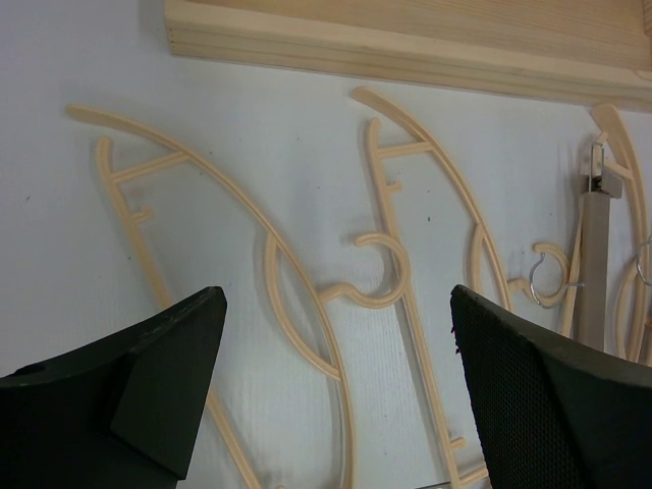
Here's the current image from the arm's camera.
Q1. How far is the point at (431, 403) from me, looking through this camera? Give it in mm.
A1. Approx. 361 mm.

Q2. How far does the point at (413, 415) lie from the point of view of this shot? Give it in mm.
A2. Approx. 356 mm.

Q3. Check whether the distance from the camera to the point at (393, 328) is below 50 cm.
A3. Yes.

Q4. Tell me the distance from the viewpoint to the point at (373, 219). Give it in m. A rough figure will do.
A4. Approx. 0.36 m.

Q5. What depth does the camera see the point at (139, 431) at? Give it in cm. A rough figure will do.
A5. Approx. 9 cm.

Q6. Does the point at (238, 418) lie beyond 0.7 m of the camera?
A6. No.

